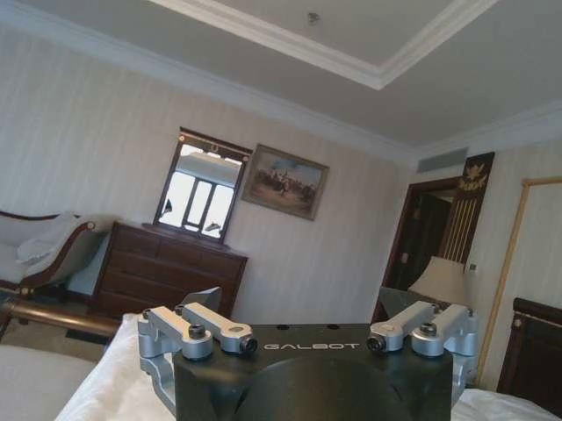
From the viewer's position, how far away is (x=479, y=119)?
278.6cm

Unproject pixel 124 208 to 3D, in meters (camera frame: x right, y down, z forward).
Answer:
(-1.506, -0.063, 3.293)

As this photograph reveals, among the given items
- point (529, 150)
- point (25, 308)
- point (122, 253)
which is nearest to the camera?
point (25, 308)

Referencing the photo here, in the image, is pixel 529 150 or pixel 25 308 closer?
pixel 25 308

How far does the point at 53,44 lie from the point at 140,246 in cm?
207.1

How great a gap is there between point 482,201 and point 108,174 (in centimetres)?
328.1

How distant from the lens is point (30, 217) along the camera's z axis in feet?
10.115

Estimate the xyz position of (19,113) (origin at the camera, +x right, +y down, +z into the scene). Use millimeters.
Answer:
(-2375, -920, 3107)

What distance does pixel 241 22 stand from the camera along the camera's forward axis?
8.201 ft

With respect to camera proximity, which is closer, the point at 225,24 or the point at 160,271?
the point at 225,24

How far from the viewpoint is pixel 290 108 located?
11.769 feet

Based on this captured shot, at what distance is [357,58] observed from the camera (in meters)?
2.624

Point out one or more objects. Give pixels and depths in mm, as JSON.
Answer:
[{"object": "dresser", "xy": [168, 276], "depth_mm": 2928}]

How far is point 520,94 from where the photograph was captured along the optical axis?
229.1 cm

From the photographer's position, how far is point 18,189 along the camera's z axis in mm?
3108

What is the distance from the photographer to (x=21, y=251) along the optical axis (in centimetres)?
269.7

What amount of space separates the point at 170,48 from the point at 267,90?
0.954 meters

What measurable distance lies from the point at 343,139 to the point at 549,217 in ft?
6.764
